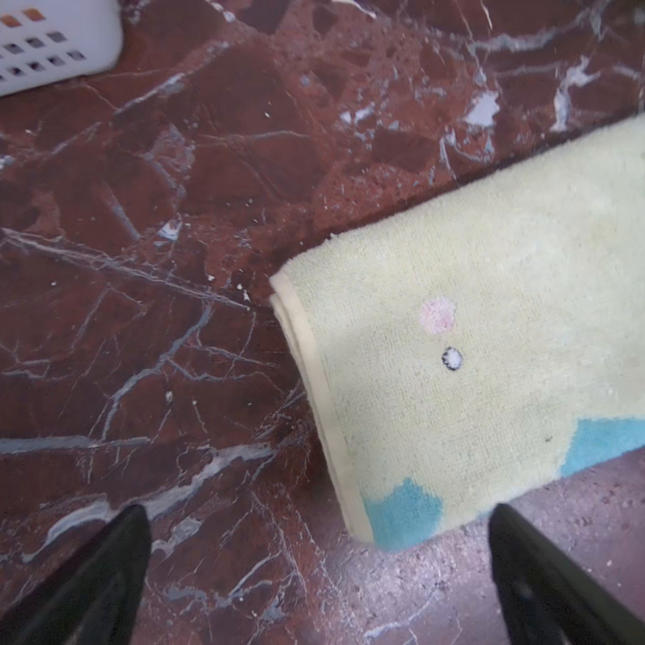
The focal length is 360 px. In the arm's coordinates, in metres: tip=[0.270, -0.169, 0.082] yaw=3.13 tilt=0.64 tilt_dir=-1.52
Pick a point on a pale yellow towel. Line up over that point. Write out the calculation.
Pale yellow towel: pixel (523, 328)
Going straight down, the gripper lands at: (324, 467)
Offset right in the picture ≈ 0.088 m
Offset up in the picture ≈ 0.058 m
Picture right, in the arm's axes = (cos(yaw), sin(yaw)) = (cos(3.13), sin(3.13)) = (-1.000, 0.012)
Picture up, in the arm's axes = (-sin(yaw), cos(yaw)) = (-0.012, -1.000)
Move = offset right × picture right + offset up × picture up = 0.088 × (-1.000, 0.012) + 0.058 × (-0.012, -1.000) = (-0.089, -0.057) m
Goal = tip + move = (0.270, -0.169) + (-0.089, -0.057) = (0.181, -0.226) m
Length of the move = √((-0.089)² + (-0.057)²) = 0.106 m
Lined up to begin with (within 0.02 m)? 0.106 ≥ 0.02, so no
